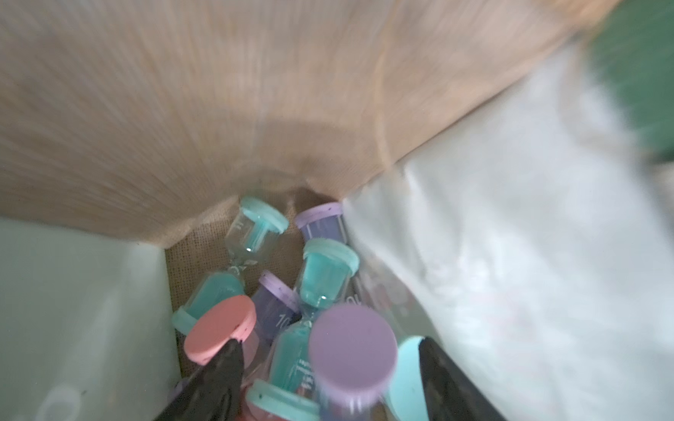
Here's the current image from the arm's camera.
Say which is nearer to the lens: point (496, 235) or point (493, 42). point (493, 42)
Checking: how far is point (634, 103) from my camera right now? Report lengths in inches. 2.4 inches
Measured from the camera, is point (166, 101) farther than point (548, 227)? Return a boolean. false
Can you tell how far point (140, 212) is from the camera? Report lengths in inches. 5.0 inches
